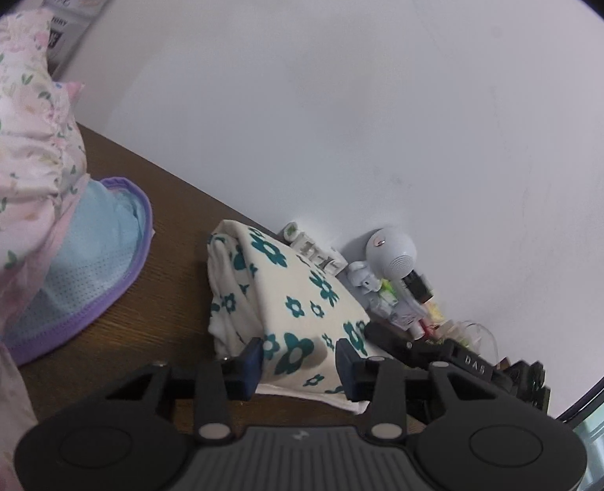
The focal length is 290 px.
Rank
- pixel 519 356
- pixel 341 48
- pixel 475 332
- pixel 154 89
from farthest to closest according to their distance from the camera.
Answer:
pixel 519 356
pixel 475 332
pixel 341 48
pixel 154 89

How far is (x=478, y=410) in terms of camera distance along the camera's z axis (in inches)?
2.23

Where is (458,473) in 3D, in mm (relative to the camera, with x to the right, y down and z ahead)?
(31, 43, 38)

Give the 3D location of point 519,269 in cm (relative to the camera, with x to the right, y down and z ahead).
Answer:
(70.9, 5.8, 76.0)

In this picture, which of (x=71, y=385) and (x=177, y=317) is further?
(x=177, y=317)

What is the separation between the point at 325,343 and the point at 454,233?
49.0 centimetres

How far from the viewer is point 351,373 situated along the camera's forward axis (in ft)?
0.346

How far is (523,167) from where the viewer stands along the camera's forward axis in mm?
480

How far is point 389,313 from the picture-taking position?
521 millimetres

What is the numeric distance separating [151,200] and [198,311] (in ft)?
0.380

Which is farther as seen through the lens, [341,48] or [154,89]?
[341,48]

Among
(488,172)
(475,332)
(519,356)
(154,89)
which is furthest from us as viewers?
(519,356)

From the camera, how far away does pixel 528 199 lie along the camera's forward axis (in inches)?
21.75

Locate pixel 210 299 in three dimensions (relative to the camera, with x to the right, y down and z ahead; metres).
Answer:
(-0.069, 0.040, 0.209)

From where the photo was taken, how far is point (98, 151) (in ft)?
0.712

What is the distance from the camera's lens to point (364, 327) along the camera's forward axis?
23.1 cm

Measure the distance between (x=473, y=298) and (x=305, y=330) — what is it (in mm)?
789

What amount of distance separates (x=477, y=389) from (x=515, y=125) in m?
0.549

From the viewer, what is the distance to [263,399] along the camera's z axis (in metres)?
0.174

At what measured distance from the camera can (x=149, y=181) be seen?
25.3cm

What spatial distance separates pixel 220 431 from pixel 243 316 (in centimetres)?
9.9

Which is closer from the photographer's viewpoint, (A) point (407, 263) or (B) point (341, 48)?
(B) point (341, 48)

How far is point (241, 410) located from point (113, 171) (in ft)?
0.733
